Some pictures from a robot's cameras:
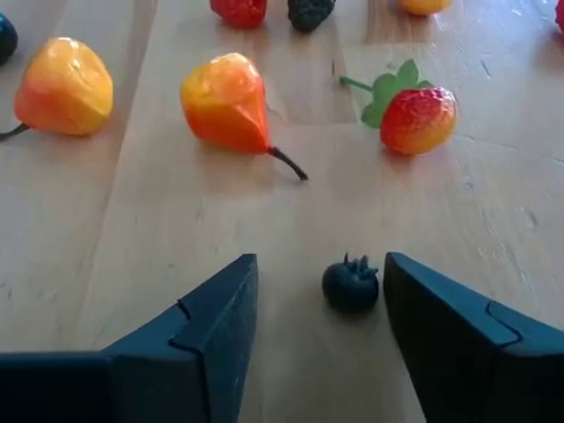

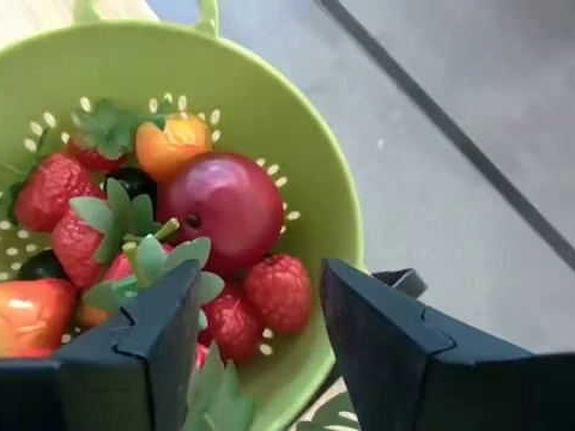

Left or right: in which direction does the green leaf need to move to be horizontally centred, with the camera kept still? right
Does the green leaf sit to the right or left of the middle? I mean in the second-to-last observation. right
